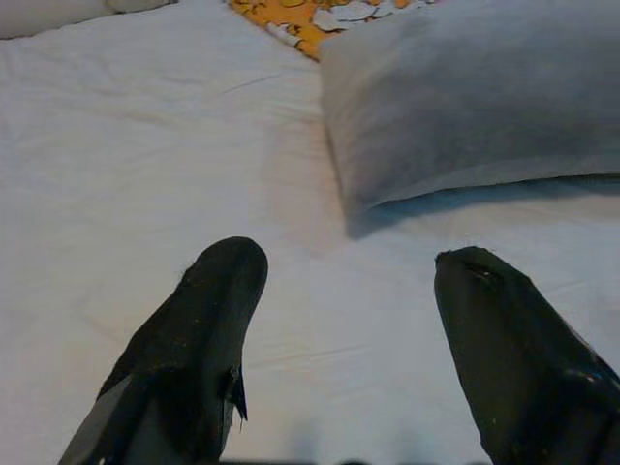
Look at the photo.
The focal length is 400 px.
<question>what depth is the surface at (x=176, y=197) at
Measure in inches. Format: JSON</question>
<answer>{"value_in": 15.6}</answer>
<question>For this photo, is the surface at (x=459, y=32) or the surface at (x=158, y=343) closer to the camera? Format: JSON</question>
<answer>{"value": "surface at (x=158, y=343)"}</answer>
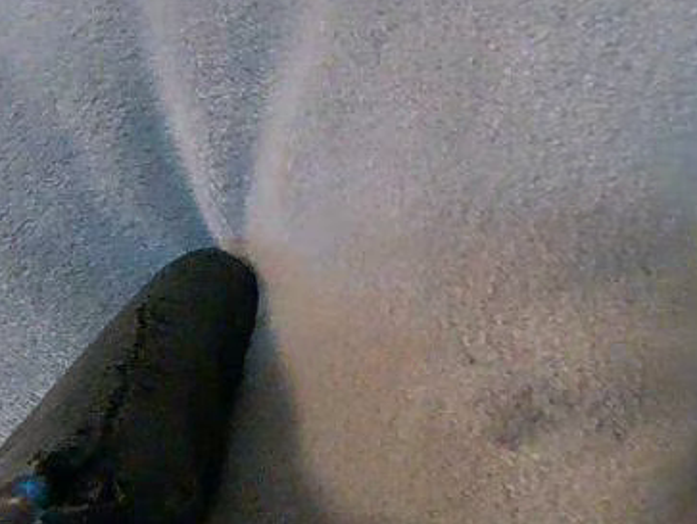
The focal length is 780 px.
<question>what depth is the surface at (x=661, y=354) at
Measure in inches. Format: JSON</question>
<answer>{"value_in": 2.9}</answer>
